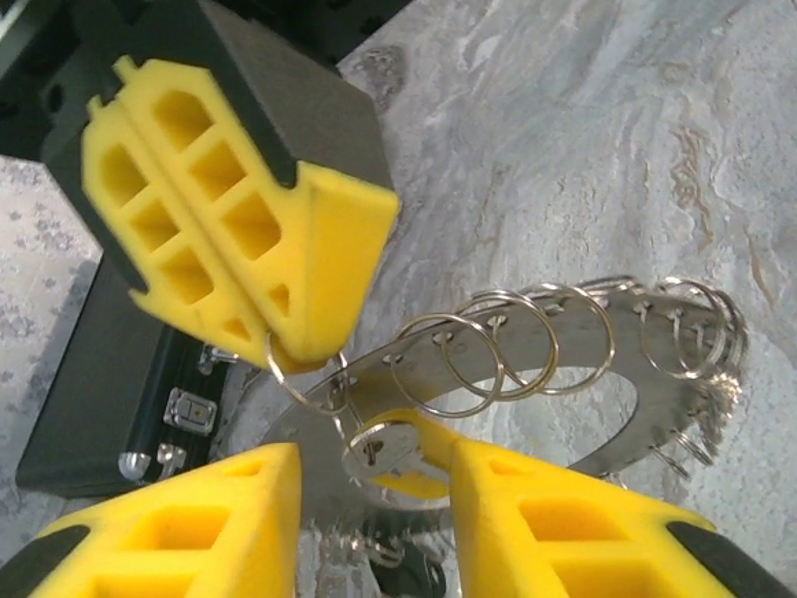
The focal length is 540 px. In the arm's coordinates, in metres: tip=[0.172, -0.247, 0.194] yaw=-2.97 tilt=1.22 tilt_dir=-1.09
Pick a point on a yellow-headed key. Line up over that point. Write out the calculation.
Yellow-headed key: at (402, 436)
Spot straight below the gripper: (676, 586)
Error right in the image ≈ -0.005 m
Error up in the image ≈ 0.012 m
Image right, in the arm's axes = (cos(yaw), sin(yaw)) = (cos(-2.97), sin(-2.97)) = (-0.985, -0.171)
Image up, in the arm's axes = (-sin(yaw), cos(yaw)) = (0.171, -0.985)
Move = error right × image right + error up × image up = -0.005 × (-0.985, -0.171) + 0.012 × (0.171, -0.985) = (0.007, -0.011) m
Target = tip + move = (0.172, -0.247) + (0.007, -0.011) = (0.179, -0.258) m
Length of the move = √(0.007² + (-0.011)²) = 0.013 m
Lined up before the move (within 0.02 m)? 0.013 < 0.02, so yes
